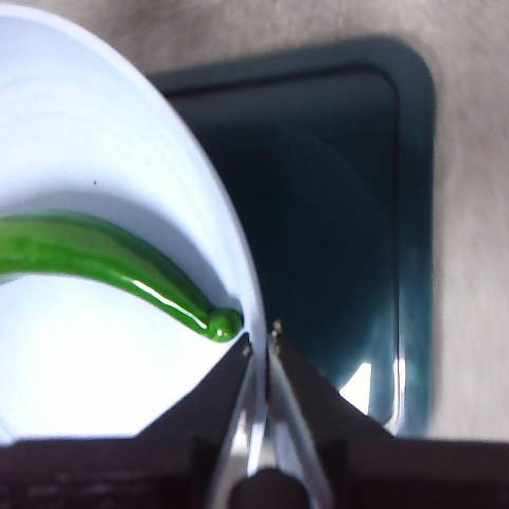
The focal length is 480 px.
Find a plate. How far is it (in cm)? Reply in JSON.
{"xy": [37, 119], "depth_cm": 16.5}
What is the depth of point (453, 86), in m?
0.176
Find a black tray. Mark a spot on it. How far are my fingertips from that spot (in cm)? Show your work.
Where the fingertips would meet: at (265, 367), depth ≈ 12.3 cm
Black tray: at (315, 135), depth ≈ 19.6 cm
Forward = object depth - fingertip depth = 19.6 - 12.3 = 7.3 cm
Right of the fingertips ≈ 2.1 cm
Down from the fingertips ≈ -7.8 cm
Distance = √(forward² + right² + down²) = √(7.3² + 2.1² + (-7.8)²) = 10.9 cm
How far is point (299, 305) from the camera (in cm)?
20.4
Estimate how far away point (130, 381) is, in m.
0.182
